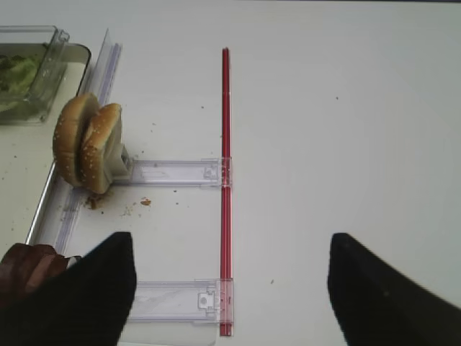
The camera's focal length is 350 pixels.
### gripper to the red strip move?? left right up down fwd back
Left by 0.004 meters / down by 0.151 meters / forward by 0.177 meters

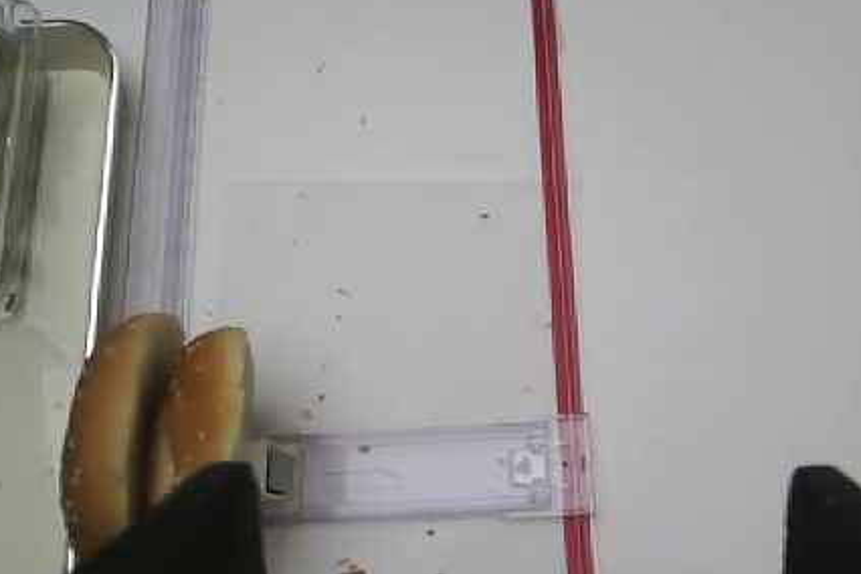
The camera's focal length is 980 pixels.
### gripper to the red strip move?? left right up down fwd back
Right by 0.023 meters / down by 0.164 meters / forward by 0.210 meters

